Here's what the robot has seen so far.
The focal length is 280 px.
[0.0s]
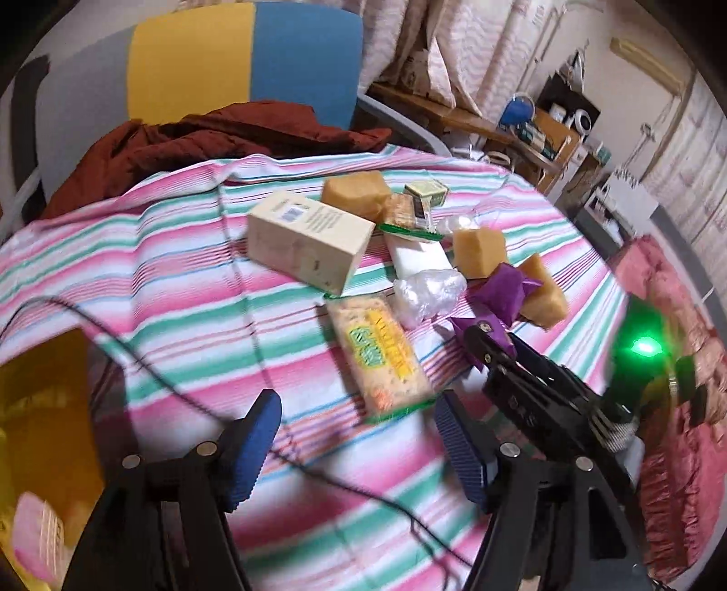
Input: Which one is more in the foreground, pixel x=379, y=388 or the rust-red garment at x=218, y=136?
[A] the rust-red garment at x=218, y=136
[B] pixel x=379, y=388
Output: B
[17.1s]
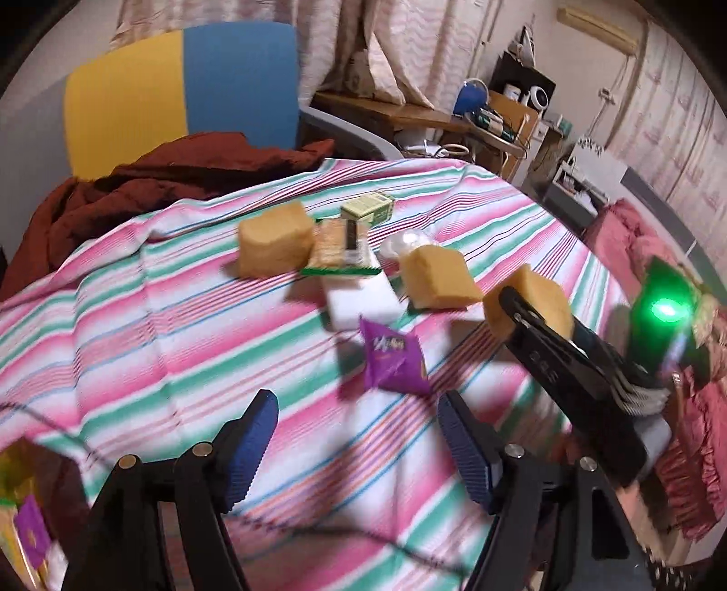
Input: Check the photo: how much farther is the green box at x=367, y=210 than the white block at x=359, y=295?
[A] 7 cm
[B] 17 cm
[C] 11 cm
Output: A
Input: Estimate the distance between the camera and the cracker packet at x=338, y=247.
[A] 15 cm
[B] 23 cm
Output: B
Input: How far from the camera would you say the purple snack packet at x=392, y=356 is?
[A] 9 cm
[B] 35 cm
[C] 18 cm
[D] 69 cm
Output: C
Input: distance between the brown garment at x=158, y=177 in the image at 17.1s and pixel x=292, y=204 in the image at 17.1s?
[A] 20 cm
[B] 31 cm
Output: B
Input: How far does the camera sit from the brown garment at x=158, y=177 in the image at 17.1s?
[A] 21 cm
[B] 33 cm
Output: B
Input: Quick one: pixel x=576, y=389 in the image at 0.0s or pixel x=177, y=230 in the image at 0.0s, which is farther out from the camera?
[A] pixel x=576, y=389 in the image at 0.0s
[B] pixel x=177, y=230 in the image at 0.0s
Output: B
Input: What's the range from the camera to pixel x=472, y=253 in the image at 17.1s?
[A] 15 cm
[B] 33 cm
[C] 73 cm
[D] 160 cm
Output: B
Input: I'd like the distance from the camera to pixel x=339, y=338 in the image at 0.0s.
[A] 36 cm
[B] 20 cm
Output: B
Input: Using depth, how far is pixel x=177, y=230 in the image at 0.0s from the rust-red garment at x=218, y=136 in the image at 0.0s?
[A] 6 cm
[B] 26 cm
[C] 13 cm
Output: B
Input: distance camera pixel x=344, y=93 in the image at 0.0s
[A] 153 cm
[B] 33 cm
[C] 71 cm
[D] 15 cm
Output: C
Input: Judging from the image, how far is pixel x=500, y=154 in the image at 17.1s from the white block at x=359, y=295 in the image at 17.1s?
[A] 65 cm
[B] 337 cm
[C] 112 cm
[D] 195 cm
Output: D
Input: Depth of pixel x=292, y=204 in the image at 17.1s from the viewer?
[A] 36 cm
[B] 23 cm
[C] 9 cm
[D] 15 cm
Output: B
